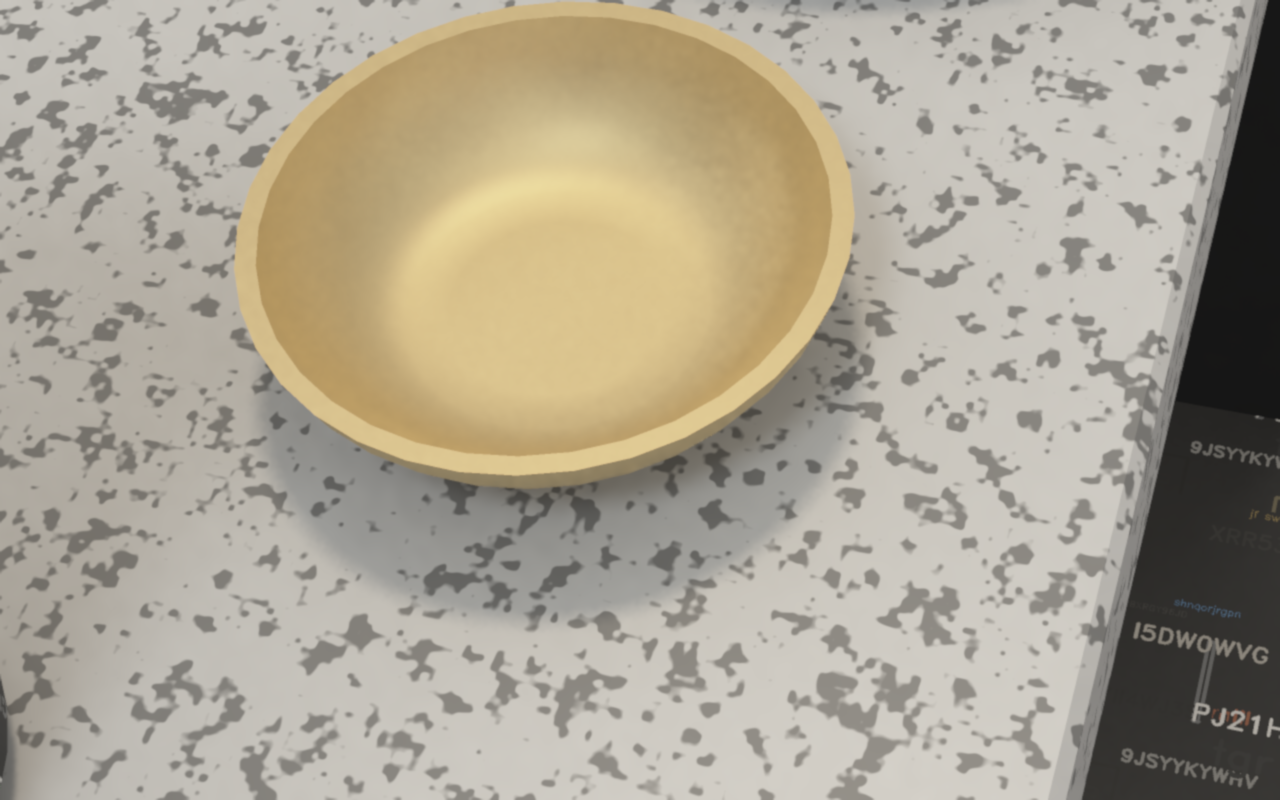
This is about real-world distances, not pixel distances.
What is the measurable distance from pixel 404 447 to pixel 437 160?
6.4 centimetres

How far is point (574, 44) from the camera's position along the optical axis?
0.390 m

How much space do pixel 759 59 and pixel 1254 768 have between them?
0.859 metres

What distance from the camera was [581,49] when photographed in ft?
1.280

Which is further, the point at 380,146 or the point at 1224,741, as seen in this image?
the point at 1224,741

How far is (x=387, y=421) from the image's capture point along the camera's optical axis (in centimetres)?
36.1

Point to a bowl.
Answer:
[545,243]

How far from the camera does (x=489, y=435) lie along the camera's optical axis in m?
0.364

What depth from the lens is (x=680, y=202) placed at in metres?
0.387

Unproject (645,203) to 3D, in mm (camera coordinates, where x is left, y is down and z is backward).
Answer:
(-1, -29, -388)

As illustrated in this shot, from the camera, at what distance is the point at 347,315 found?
0.376 meters

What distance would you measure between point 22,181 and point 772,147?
0.118 metres

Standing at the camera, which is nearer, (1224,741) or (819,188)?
(819,188)

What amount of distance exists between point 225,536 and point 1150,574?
924 mm

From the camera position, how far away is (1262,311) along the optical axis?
4.017 ft

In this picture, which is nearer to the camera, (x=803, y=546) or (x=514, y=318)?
(x=803, y=546)

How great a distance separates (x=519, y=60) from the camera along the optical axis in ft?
1.283

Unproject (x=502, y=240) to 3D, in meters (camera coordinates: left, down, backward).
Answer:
(0.020, -0.023, -0.387)
